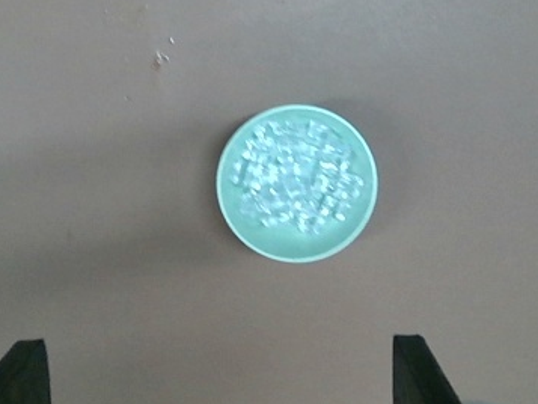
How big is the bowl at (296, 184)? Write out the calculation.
Real span: about 13.6 cm
Opposite edges: (216, 184), (377, 184)
Span in the image = 377 - 216 = 161 px
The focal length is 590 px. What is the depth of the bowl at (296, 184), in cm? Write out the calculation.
Distance from the camera = focal length * real span / span in the image = 590 * 13.6 / 161 = 49.8 cm
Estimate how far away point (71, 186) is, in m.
0.54
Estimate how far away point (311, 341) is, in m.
0.56
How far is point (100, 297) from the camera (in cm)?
55.4
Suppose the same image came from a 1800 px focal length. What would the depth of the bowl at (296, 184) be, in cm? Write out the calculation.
Distance from the camera = focal length * real span / span in the image = 1800 * 13.6 / 161 = 152.0 cm
